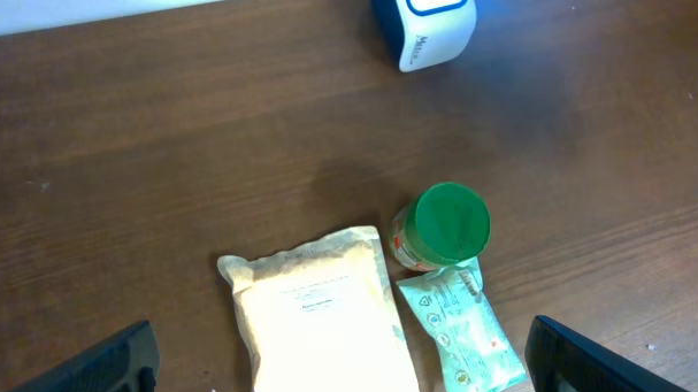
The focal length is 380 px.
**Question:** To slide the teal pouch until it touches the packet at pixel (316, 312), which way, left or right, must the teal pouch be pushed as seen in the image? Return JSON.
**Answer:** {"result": "left"}

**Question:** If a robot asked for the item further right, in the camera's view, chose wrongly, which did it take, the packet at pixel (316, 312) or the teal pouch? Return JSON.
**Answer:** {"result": "the packet"}

